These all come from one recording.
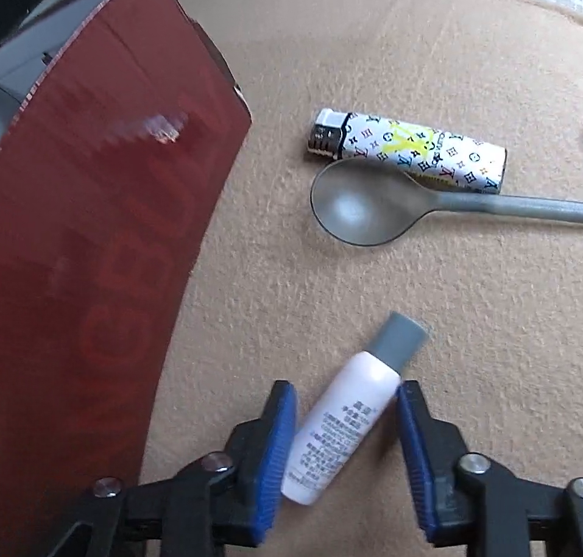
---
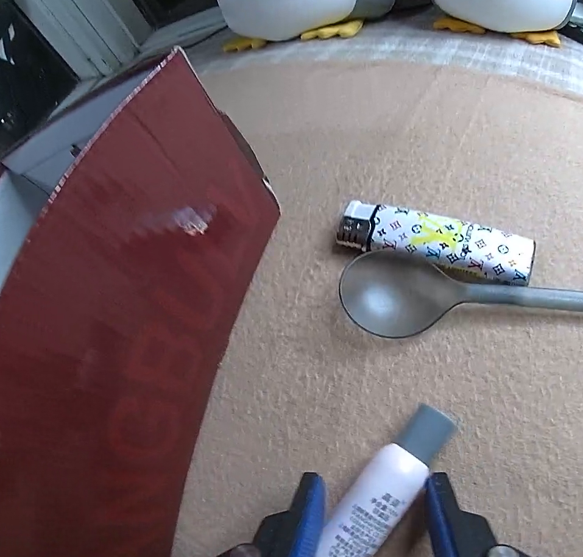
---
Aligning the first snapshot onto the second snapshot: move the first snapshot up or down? down
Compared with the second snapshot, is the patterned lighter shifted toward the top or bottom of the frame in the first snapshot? top
